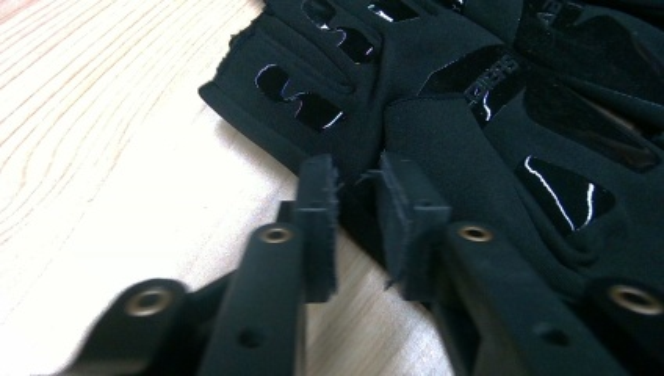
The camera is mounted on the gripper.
Question: Quick one: depth of the surface at x=173, y=146?
Answer: 11.7 cm

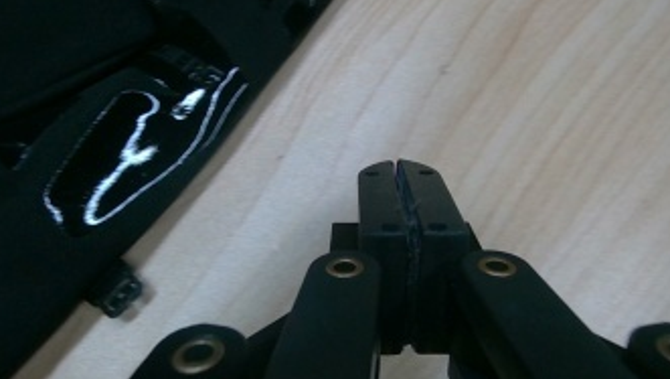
Question: Quick one: depth of the surface at x=219, y=3?
Answer: 15.0 cm

